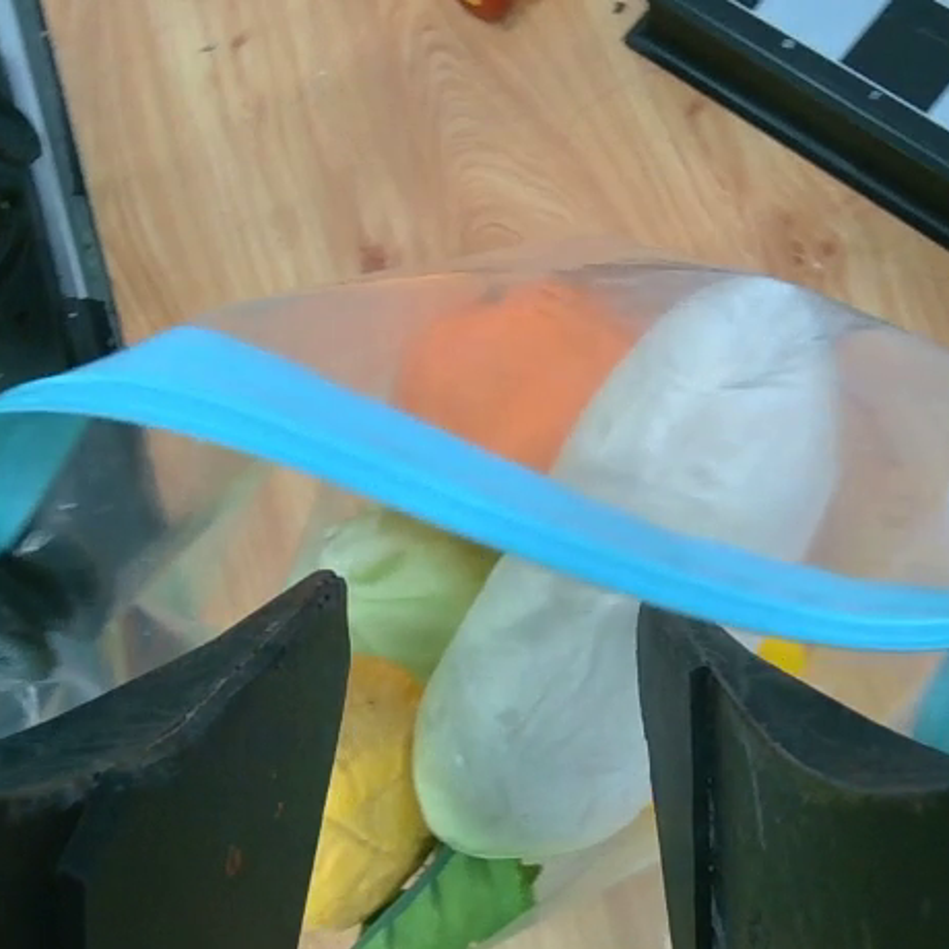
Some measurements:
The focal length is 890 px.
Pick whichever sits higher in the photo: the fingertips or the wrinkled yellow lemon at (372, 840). the fingertips
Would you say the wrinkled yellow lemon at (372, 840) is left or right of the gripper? left
